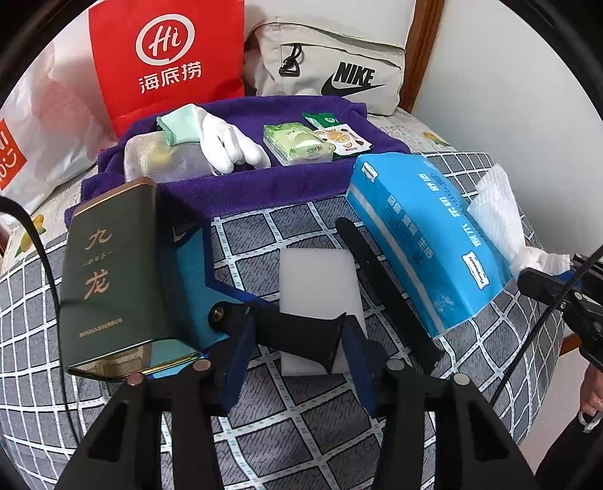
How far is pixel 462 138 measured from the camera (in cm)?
44.2

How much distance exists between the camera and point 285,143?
220 millimetres

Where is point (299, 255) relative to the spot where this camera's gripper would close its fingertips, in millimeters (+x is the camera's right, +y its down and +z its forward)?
(2, -39, 19)

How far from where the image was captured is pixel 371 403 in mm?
64

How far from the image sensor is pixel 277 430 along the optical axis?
4.44 inches

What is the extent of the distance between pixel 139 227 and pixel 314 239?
0.437ft

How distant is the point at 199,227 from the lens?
0.184 meters

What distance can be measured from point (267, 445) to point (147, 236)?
0.142 meters

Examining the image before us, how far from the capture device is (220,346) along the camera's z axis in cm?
8.6

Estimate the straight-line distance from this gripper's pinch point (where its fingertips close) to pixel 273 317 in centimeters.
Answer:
1.5

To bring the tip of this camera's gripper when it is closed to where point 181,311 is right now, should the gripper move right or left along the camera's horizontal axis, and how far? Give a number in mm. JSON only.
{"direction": "left", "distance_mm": 67}

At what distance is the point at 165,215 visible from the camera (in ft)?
0.500

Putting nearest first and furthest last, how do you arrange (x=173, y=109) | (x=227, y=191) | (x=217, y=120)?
1. (x=227, y=191)
2. (x=217, y=120)
3. (x=173, y=109)

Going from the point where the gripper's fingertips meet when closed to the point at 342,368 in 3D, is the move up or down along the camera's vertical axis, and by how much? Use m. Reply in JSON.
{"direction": "down", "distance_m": 0.023}

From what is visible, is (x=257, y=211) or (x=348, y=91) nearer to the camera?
(x=257, y=211)

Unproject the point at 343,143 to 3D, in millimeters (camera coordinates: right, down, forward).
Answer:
(60, -149, 260)

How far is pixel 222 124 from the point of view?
21.6 cm

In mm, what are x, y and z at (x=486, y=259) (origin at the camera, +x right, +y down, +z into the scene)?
(140, -2, 128)

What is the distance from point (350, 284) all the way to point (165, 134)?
0.250 m

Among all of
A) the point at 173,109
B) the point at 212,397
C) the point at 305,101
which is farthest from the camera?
the point at 305,101

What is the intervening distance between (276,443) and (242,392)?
0.040m

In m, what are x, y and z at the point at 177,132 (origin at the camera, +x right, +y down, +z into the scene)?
(-0.135, -0.147, 0.207)

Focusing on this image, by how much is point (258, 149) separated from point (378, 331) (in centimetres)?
19.1

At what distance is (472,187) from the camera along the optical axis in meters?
0.279

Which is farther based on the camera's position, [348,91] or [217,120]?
[348,91]

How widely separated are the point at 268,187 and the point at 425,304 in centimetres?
15.7

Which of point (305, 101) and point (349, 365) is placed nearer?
point (349, 365)
